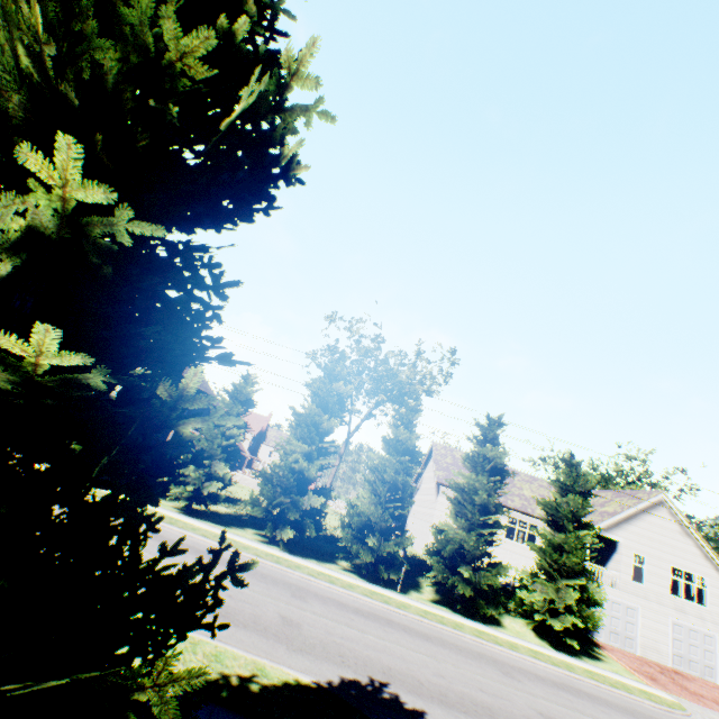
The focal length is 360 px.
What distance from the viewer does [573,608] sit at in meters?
19.9

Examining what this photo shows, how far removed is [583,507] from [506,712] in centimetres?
1518

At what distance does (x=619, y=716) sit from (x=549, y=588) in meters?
7.46

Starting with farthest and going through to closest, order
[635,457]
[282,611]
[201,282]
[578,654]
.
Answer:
[635,457]
[578,654]
[282,611]
[201,282]

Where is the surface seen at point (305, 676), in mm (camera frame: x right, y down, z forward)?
(-1178, 6859, 7770)

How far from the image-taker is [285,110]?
3.17 meters

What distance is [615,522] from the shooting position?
88.8 feet

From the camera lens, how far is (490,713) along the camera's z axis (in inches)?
366

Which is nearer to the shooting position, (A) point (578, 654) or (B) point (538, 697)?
(B) point (538, 697)

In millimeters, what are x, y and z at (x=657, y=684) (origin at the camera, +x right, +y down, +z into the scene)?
(16218, 17684, 19547)

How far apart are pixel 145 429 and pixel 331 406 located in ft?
64.8

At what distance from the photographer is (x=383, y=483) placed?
21953 millimetres

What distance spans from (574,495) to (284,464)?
712 inches

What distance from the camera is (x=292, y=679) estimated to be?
752 cm

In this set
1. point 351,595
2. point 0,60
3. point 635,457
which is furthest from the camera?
point 635,457

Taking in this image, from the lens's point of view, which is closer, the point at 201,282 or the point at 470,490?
the point at 201,282

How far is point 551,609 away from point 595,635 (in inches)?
333

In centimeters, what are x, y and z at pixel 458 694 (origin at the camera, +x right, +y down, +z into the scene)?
(270, 912, 977)

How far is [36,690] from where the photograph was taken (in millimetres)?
2387

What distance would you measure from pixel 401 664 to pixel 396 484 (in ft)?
37.6

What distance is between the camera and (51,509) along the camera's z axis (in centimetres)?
254

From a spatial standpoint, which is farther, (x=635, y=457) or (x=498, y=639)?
(x=635, y=457)

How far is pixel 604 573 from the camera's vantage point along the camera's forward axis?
2719 cm
